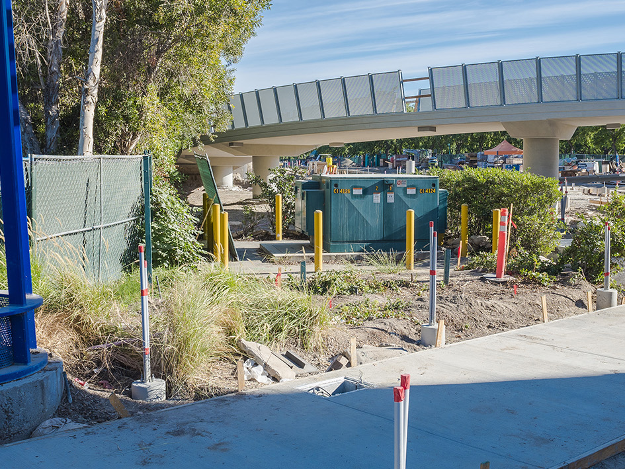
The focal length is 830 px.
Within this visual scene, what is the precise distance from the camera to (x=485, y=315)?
1172 cm

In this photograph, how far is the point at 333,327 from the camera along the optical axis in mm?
10667

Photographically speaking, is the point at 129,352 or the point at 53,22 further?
the point at 53,22

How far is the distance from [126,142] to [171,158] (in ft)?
4.93

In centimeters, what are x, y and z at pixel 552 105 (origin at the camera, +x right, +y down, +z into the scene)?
(773, -415, 2604)

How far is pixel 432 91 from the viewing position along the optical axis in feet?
92.3

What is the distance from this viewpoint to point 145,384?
7.61 metres

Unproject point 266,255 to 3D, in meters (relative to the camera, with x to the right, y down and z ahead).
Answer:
(-1.04, 0.49, 19.34)

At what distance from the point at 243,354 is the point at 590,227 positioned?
8.23m

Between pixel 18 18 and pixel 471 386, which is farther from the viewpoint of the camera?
pixel 18 18

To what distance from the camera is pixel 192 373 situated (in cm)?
813

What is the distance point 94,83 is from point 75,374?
1003 centimetres

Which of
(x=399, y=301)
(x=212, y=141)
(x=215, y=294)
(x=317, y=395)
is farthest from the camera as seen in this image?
(x=212, y=141)

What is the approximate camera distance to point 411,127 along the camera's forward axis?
3167cm

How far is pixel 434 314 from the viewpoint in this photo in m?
10.3

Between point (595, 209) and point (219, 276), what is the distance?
7898 mm

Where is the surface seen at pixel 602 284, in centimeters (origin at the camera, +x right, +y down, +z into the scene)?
(525, 90, 1458)

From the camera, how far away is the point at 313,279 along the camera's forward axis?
1354 centimetres

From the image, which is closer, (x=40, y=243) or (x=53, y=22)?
(x=40, y=243)

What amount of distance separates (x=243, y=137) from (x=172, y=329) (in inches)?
1208

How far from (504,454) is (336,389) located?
7.42 ft

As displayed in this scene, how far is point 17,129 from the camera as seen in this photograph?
24.0 ft

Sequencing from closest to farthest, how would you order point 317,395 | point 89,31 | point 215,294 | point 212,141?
point 317,395 → point 215,294 → point 89,31 → point 212,141
